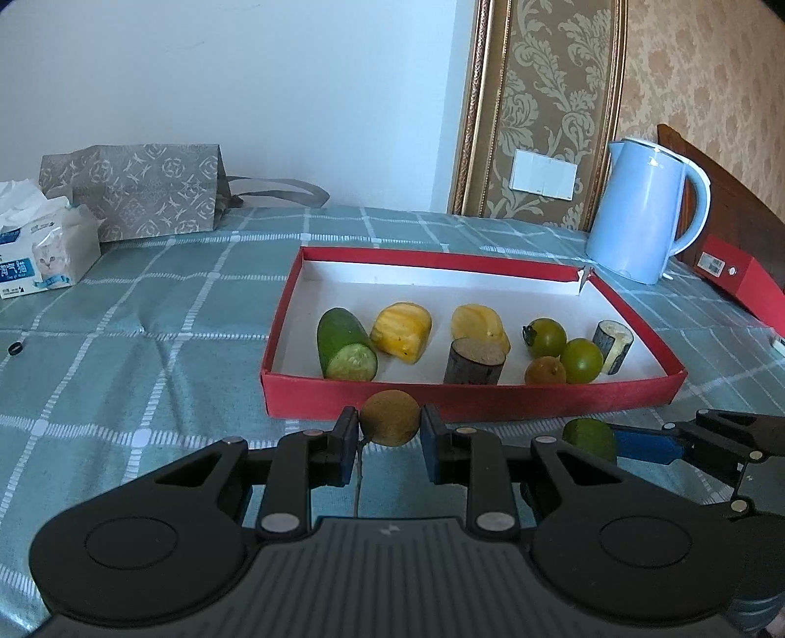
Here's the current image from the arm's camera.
[request] Would you mind estimating how wide the yellow fruit at pixel [402, 326] is?
[reply] About 4.0 cm, judging by the image.
[request] Q: distance between the pale blue kettle at pixel [633, 231] and the yellow fruit at pixel [402, 326]?
[reply] Close to 48.2 cm.
[request] Where along the depth axis is the yellow fruit at pixel [402, 326], counting from the camera?
[reply] Somewhere near 25.3 cm.
